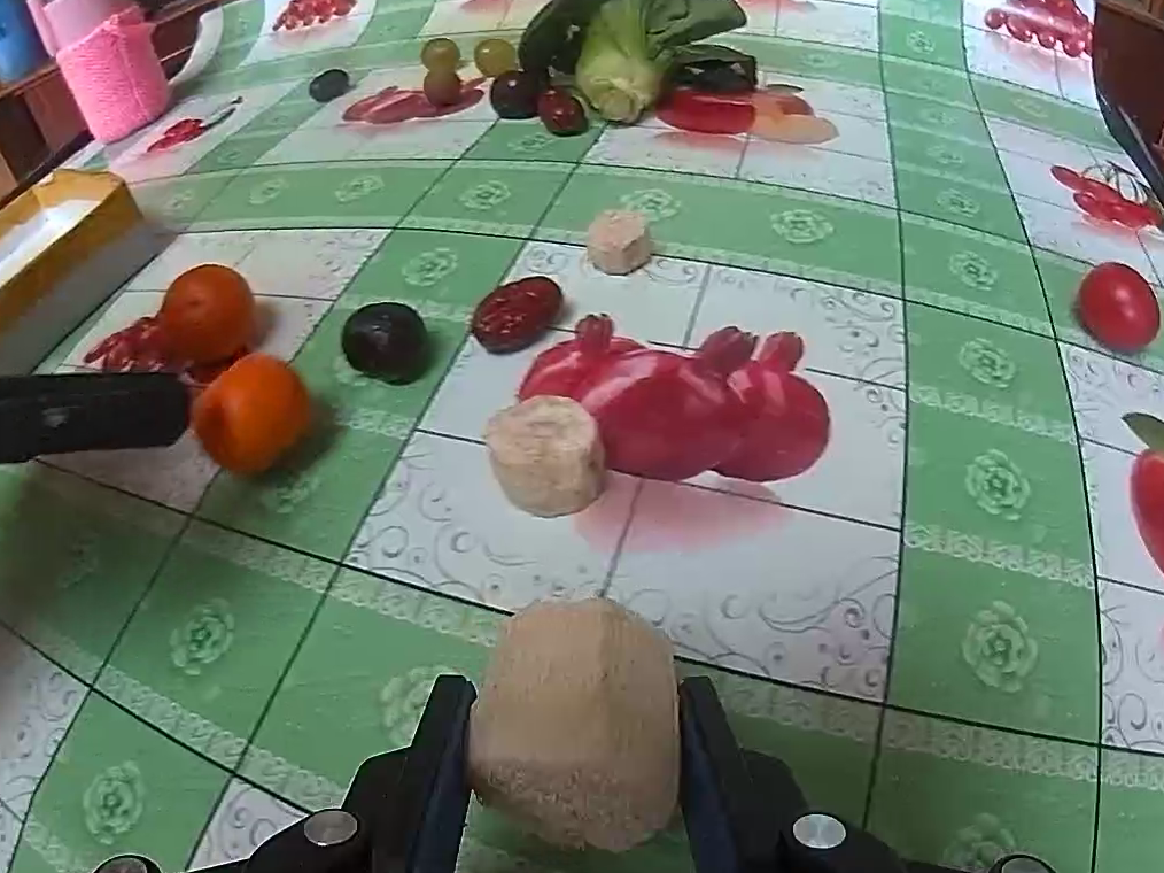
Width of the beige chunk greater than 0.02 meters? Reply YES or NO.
YES.
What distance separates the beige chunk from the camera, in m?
0.099 meters.
